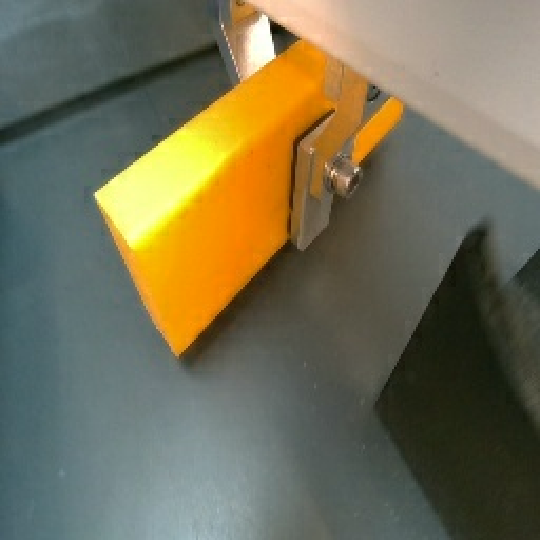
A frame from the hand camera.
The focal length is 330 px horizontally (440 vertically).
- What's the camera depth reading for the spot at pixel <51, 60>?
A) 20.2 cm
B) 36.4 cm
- A
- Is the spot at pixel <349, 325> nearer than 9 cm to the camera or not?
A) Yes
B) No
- B
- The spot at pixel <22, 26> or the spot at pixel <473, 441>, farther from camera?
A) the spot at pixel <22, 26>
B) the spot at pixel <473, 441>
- A
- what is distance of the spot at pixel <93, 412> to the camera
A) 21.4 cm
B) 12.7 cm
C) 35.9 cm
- B
